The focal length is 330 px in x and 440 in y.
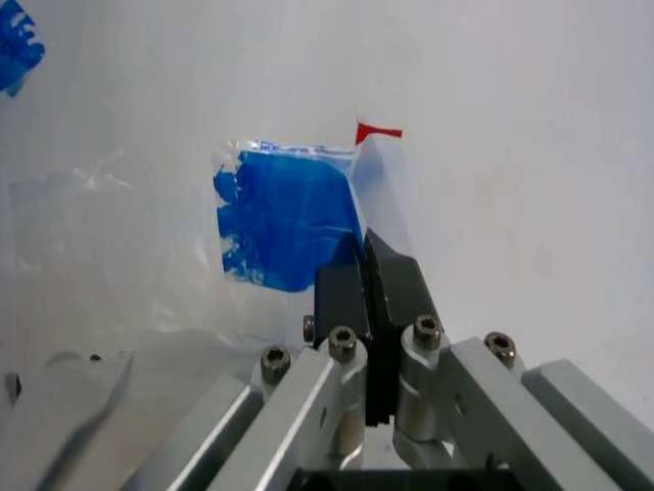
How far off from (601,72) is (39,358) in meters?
0.826

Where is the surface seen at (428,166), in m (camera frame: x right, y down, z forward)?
(0.114, -0.066, 0.357)

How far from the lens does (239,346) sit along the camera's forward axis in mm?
425

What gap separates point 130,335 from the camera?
490mm

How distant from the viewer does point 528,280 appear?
33.0 centimetres

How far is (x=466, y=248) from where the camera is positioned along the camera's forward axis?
347 millimetres

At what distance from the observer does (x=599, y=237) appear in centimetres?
31.1

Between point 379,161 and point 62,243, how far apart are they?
20.35 inches

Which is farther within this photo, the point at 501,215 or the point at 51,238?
the point at 51,238

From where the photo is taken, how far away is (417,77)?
14.15 inches

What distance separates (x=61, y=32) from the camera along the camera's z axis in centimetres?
52.7

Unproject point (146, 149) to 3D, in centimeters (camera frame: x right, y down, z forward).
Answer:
(-25.6, -10.6, 47.6)

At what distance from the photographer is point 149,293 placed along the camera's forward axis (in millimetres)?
477

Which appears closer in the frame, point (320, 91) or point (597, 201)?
point (597, 201)

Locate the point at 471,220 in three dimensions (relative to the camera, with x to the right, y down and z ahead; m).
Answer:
(0.155, -0.021, 0.345)

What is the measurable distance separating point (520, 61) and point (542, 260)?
150 mm

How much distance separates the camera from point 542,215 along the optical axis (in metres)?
0.325

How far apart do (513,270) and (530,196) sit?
0.188 feet

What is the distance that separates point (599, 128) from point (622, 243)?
84 millimetres

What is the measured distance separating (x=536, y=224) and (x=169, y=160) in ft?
1.500

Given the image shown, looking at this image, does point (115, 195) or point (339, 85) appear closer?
point (339, 85)
